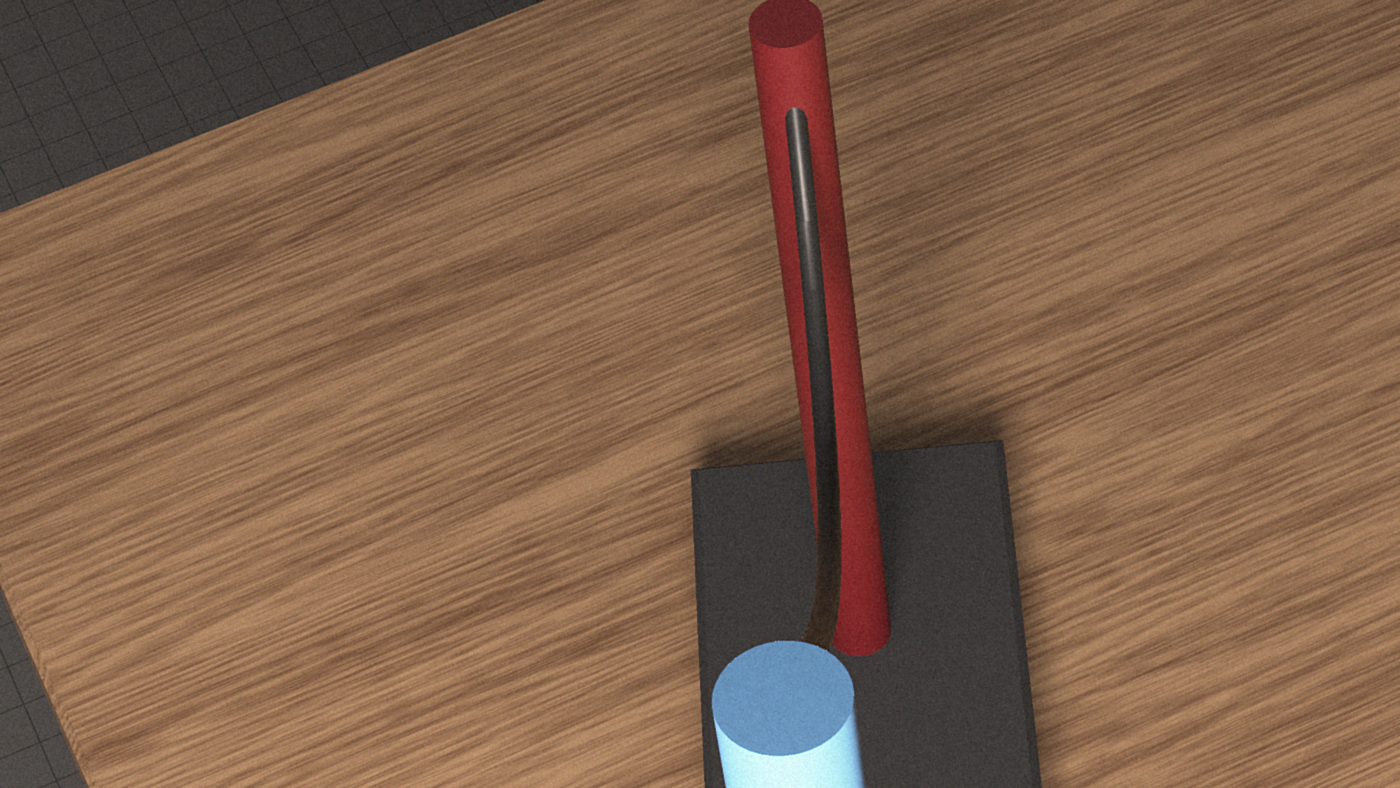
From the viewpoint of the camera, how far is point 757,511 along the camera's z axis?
885mm

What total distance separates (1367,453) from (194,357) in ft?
0.908

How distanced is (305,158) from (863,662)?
8.80 inches

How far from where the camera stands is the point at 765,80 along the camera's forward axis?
2.385 feet

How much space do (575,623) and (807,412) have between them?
0.373ft

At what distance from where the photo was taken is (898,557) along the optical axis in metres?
0.872

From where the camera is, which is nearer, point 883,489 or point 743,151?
point 883,489

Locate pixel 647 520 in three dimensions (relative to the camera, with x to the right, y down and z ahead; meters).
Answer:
(-0.012, 0.029, 0.906)

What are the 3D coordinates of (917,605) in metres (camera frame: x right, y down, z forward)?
(0.047, 0.046, 0.863)

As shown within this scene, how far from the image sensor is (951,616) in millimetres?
860

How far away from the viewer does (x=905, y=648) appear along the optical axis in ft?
2.809

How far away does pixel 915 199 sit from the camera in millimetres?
962

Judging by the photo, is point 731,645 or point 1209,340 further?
point 1209,340

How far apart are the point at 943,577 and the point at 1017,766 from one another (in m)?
0.053

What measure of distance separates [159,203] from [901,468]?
214 millimetres

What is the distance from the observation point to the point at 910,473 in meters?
0.887

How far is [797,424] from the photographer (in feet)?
3.017

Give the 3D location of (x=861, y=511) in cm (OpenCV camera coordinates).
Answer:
(3.3, 2.4, 82.0)

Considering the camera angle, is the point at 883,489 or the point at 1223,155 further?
the point at 1223,155

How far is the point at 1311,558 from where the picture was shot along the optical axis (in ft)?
2.885

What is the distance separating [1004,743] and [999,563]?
0.157 feet
